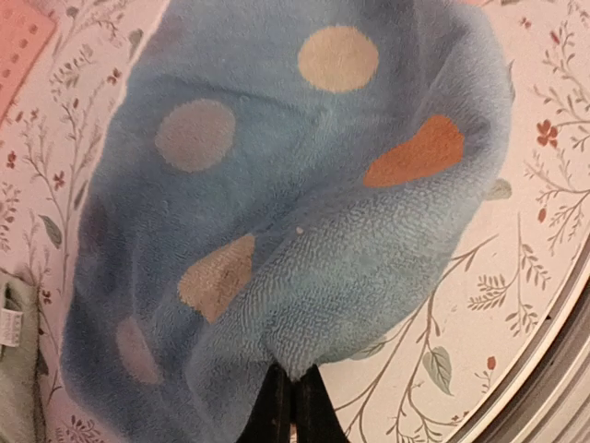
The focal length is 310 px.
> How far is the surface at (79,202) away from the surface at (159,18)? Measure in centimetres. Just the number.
13.7
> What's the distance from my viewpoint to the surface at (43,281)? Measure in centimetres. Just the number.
18.0
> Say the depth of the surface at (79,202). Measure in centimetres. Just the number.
17.7
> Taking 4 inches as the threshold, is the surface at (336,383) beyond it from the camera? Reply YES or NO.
YES
